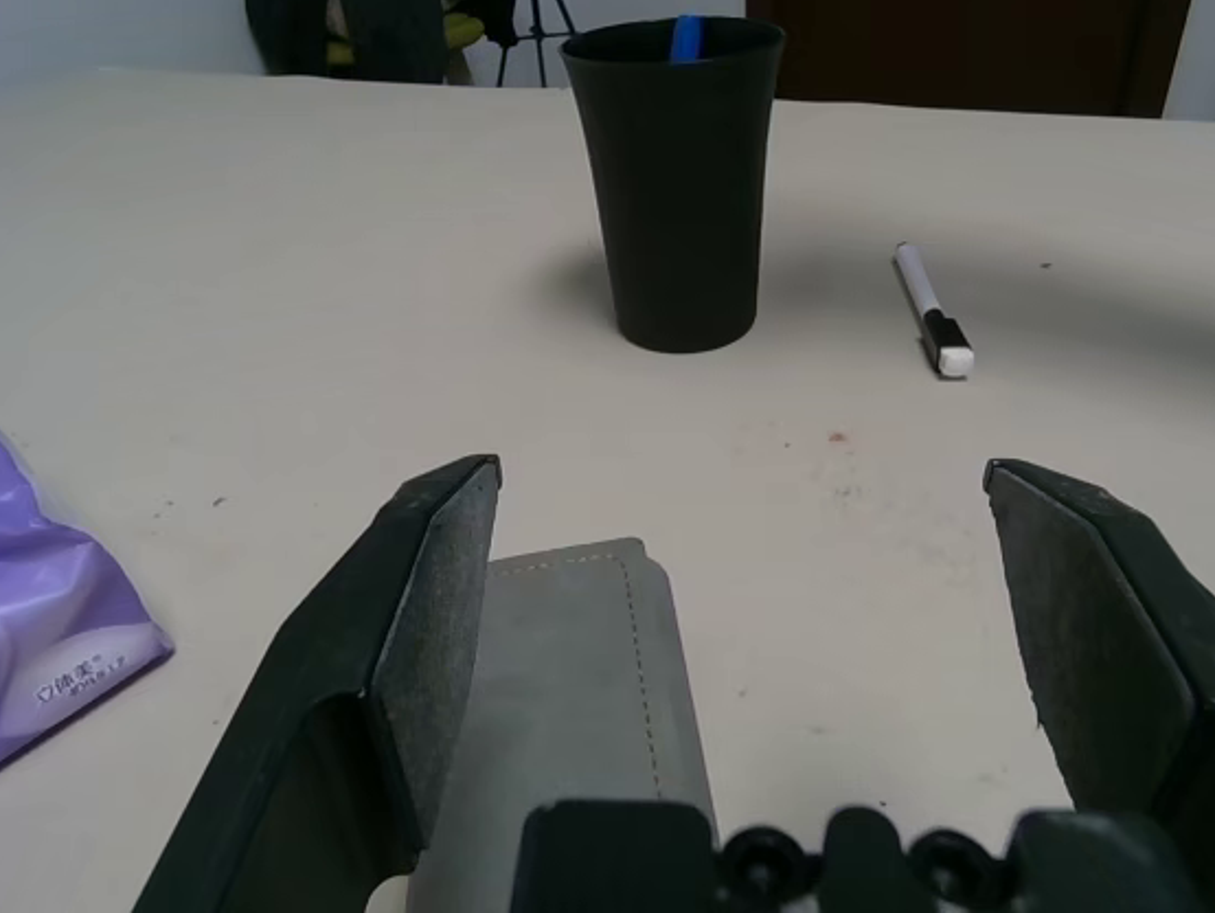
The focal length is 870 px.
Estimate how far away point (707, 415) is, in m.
0.32
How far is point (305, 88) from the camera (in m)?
0.83
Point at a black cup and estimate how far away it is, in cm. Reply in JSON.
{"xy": [676, 132], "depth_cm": 29.7}
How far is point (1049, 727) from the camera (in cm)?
9.9
